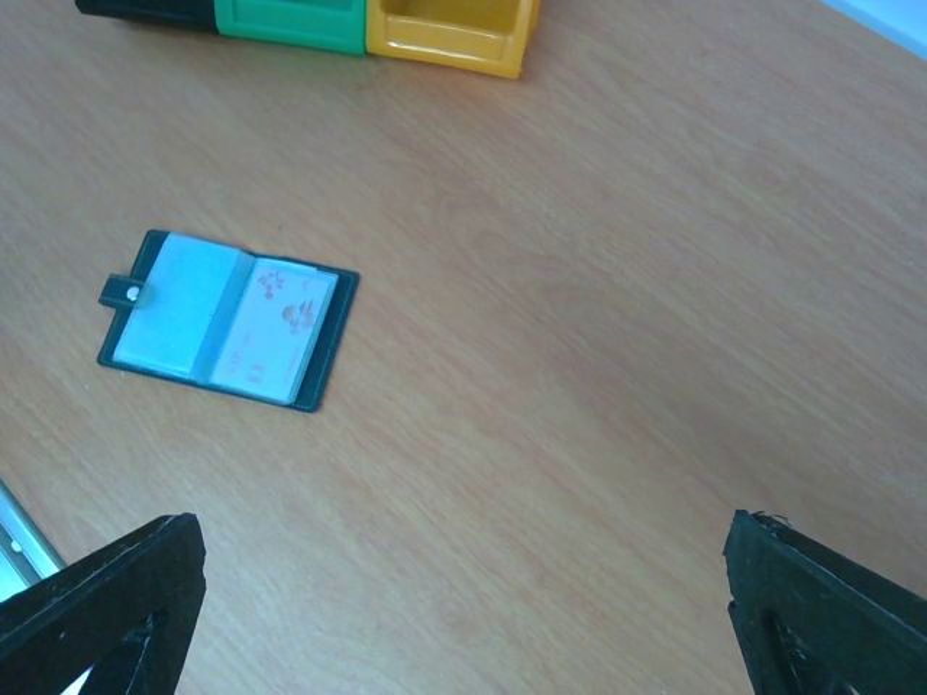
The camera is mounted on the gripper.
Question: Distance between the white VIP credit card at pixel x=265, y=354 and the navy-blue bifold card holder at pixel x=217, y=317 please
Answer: 4.3 cm.

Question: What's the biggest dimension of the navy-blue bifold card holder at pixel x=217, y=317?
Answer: 16.6 cm.

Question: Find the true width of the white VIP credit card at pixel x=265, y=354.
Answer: 5.9 cm.

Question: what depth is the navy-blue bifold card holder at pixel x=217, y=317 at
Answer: 38.3 cm.

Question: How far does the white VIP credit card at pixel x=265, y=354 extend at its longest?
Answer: 9.7 cm.

